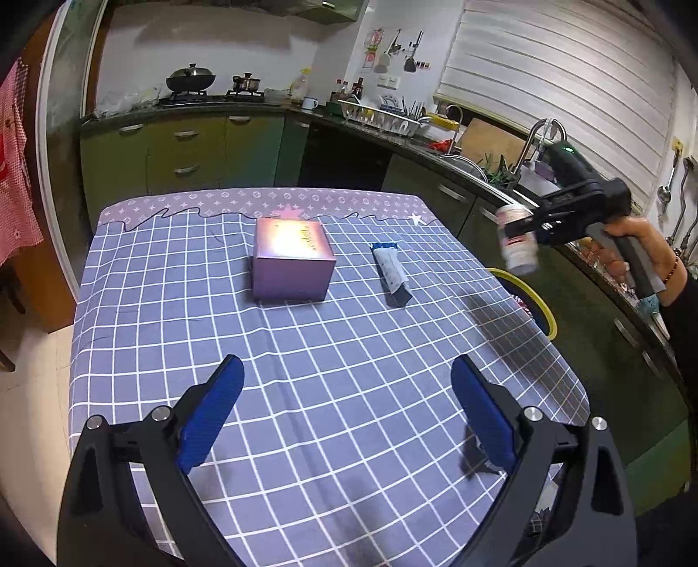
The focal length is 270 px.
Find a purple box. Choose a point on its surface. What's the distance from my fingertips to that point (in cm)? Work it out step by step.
Where the fingertips would meet: at (346, 355), depth ~ 13.1 cm
Purple box: at (294, 261), depth ~ 24.5 cm
Forward = object depth - fingertip depth = 24.5 - 13.1 = 11.4 cm
Right of the fingertips ~ -4.8 cm
Down from the fingertips ~ -5.8 cm
Distance = sqrt(forward**2 + right**2 + down**2) = sqrt(11.4**2 + (-4.8)**2 + (-5.8)**2) = 13.7 cm
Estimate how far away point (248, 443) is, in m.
0.156
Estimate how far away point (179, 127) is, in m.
1.035
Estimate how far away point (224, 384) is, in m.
0.091
